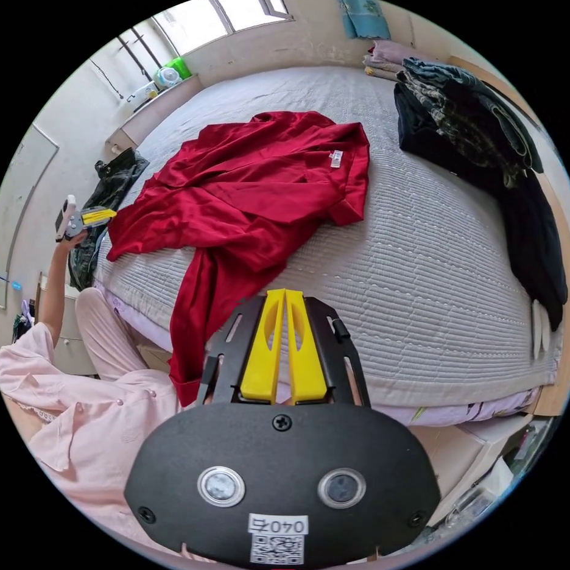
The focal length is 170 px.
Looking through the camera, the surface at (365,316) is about 21.2 centimeters away.
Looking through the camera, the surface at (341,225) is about 25.0 centimeters away.
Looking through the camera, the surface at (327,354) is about 7.2 centimeters away.
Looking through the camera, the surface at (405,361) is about 18.7 centimeters away.
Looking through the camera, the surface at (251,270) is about 25.4 centimeters away.
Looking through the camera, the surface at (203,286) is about 26.0 centimeters away.
